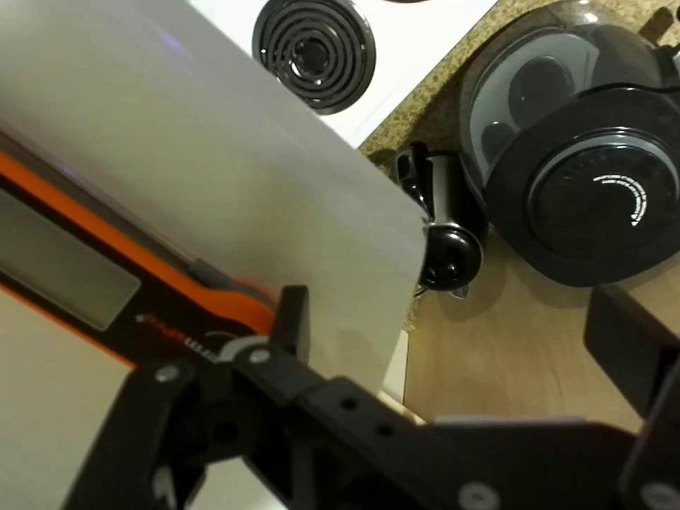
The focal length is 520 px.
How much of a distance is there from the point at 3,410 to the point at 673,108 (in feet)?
1.832

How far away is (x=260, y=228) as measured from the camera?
165 millimetres

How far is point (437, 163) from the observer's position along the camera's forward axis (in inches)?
31.99

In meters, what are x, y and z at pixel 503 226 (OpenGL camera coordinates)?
(0.185, 0.032, -0.581)

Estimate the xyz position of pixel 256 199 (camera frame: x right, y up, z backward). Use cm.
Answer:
(-2.6, 1.7, -16.2)

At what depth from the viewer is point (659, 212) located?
523 millimetres

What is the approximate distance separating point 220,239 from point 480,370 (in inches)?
26.00

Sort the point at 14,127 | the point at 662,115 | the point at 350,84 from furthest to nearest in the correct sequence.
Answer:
the point at 350,84 → the point at 662,115 → the point at 14,127

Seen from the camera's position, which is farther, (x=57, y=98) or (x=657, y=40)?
(x=657, y=40)

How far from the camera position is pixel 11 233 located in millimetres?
136

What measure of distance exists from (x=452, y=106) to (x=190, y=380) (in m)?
0.785

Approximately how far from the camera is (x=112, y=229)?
14.0 centimetres

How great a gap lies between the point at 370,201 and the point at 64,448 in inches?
5.34

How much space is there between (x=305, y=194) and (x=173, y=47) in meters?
0.056

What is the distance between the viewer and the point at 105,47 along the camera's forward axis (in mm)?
143

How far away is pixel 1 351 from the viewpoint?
16.7 centimetres

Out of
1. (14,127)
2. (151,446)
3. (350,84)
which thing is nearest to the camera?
(151,446)

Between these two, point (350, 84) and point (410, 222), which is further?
point (350, 84)

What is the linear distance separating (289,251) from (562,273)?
1.674 feet

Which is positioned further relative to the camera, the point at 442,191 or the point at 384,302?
the point at 442,191

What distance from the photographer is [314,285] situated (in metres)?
0.173

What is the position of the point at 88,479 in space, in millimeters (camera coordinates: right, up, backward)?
(-39, -35, -81)

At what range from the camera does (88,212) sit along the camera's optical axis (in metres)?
0.139
